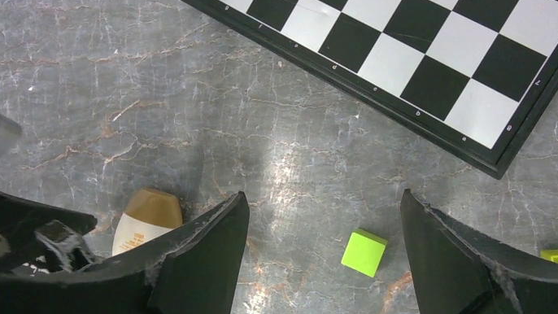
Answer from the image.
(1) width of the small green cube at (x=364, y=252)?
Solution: 2.6 cm
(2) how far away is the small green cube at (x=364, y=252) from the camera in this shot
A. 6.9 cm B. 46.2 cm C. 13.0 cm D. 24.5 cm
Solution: D
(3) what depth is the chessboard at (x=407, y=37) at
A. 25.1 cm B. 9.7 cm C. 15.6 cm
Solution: A
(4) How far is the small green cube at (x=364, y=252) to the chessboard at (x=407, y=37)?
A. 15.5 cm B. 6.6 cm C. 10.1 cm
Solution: A
